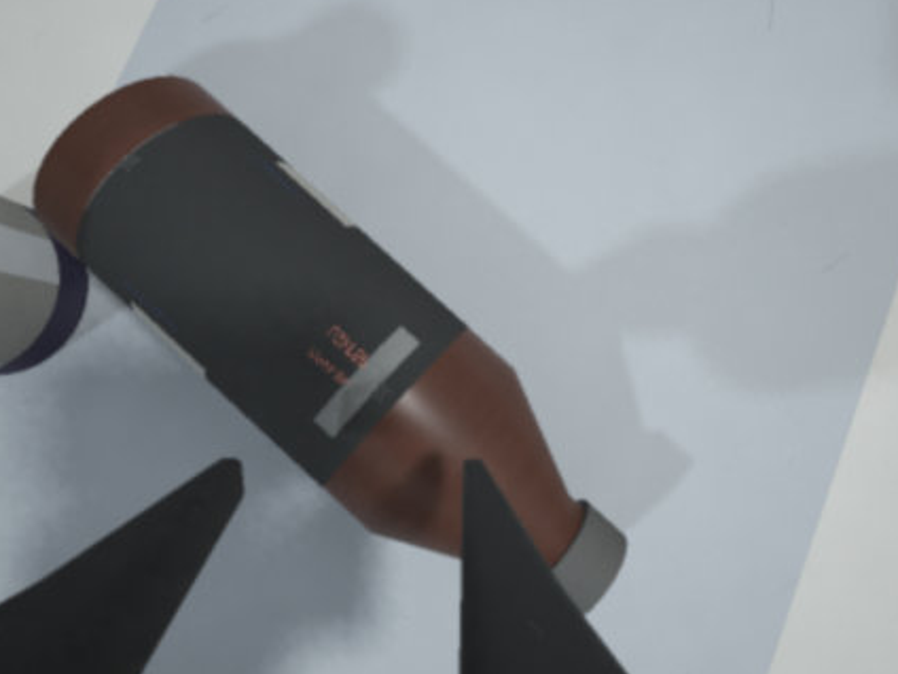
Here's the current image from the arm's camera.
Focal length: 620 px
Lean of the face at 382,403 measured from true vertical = 88 deg
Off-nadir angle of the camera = 3 deg
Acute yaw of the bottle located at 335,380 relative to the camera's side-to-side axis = 42 deg
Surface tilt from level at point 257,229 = 22 deg
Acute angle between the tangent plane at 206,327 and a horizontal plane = 30 deg
